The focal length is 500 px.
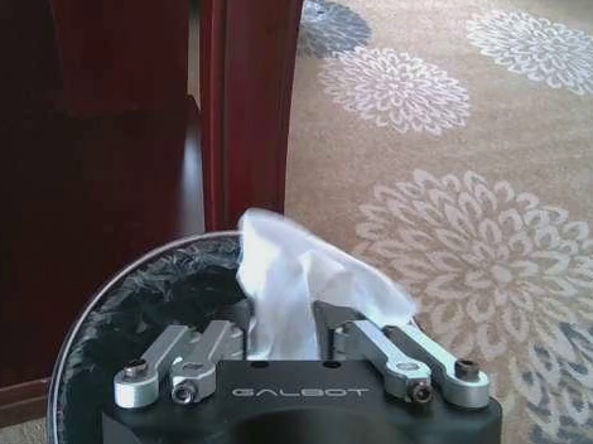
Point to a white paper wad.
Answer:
[297, 275]

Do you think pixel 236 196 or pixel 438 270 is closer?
pixel 236 196

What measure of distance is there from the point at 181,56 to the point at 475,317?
1.795ft

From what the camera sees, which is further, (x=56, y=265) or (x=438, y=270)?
(x=438, y=270)

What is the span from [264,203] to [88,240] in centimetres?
25.4

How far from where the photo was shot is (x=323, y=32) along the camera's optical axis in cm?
116.7

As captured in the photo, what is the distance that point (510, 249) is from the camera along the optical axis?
75.4 cm

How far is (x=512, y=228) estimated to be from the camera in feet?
2.57

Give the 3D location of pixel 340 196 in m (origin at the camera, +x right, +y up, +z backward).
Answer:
(0.067, 0.041, -0.773)

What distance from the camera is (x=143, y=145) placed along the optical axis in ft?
2.26

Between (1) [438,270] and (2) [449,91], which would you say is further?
(2) [449,91]

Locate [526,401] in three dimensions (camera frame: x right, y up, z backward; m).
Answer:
(0.261, -0.205, -0.586)

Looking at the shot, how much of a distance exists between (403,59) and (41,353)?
3.159ft

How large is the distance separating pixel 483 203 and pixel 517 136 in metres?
0.24

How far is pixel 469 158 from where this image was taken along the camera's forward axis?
899 mm

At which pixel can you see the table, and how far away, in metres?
[246, 62], 0.350 metres

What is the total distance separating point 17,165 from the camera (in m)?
0.62

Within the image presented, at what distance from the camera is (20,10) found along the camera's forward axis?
1.901 ft

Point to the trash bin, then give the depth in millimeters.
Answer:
(134, 295), 310 millimeters

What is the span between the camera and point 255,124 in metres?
0.38
